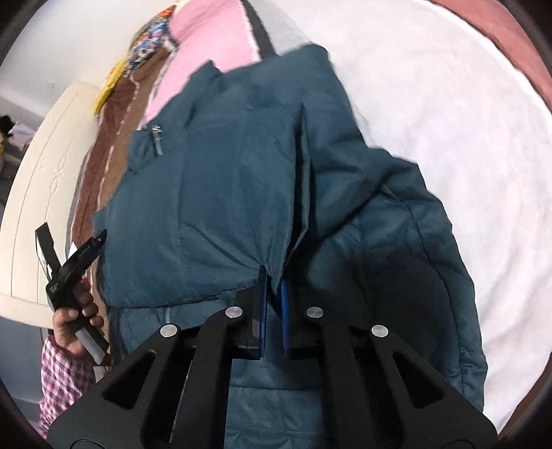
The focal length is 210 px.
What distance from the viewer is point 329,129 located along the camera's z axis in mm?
125

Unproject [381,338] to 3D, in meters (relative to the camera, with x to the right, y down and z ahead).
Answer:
(0.037, 0.040, 0.059)

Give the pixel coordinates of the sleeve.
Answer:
(62, 372)

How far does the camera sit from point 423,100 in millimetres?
132

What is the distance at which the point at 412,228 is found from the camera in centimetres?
11.3

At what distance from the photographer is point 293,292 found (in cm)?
9.4

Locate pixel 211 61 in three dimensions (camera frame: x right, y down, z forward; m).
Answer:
(-0.108, -0.284, 0.281)

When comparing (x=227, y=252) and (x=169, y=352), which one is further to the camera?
(x=227, y=252)

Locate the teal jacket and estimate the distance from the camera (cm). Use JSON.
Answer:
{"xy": [220, 193], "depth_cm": 14.6}

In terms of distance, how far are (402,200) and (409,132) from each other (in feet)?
0.222

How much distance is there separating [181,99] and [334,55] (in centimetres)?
23.9

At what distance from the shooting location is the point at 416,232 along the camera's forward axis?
11.1 centimetres

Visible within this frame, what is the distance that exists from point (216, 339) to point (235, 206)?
93mm

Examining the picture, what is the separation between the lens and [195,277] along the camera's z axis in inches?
5.94

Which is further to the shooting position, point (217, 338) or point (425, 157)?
point (425, 157)

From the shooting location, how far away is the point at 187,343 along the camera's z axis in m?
0.063

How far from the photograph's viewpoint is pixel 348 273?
0.428 ft

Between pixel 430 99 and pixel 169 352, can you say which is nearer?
pixel 169 352

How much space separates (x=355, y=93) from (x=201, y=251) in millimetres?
201
